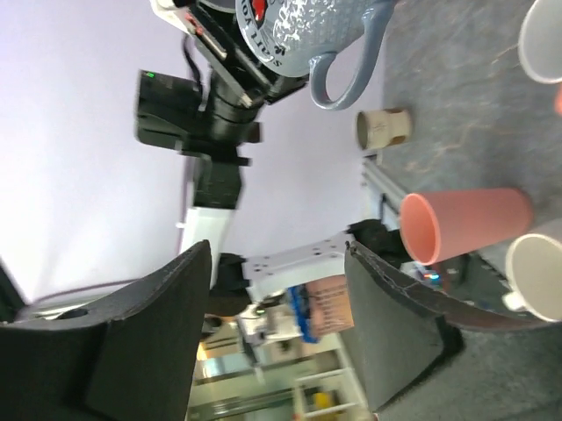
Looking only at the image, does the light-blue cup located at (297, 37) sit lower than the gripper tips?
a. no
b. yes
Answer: a
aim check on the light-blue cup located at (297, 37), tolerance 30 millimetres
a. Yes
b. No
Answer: b
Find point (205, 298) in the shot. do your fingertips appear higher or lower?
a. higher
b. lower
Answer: a
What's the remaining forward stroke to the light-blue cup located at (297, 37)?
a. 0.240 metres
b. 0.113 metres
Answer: b
